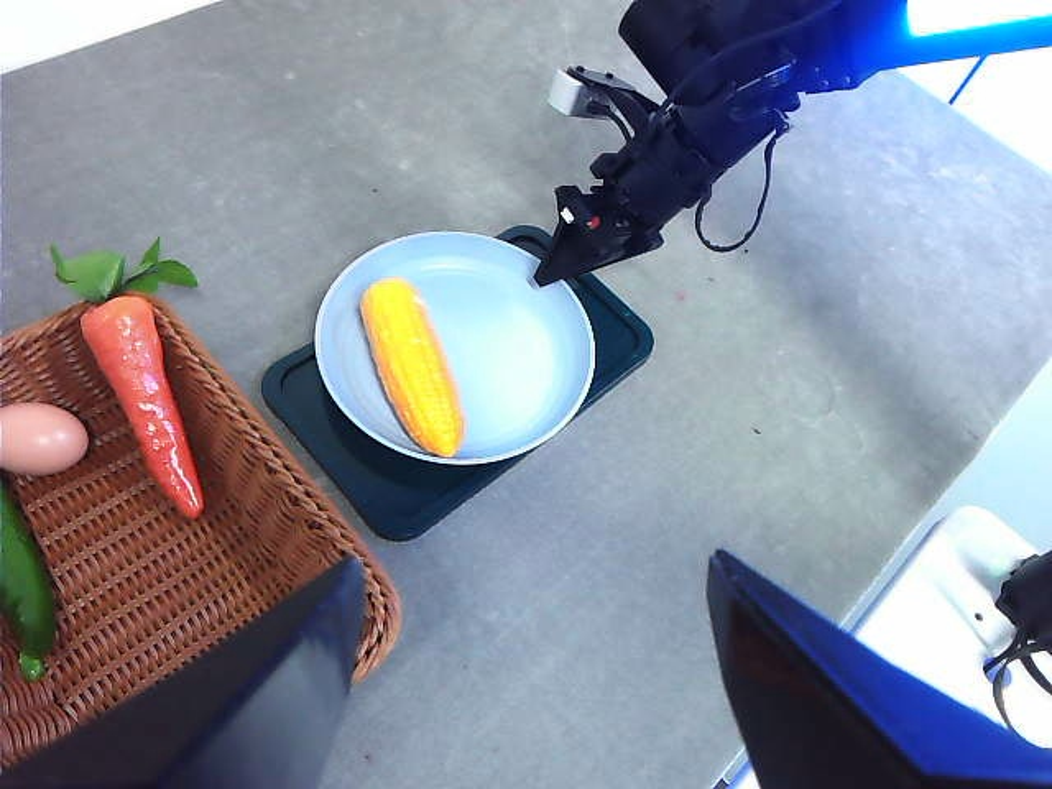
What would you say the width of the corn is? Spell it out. five centimetres
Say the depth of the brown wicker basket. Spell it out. forty-four centimetres
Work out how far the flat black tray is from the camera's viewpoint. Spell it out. fifty centimetres
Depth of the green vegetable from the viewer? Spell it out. forty centimetres
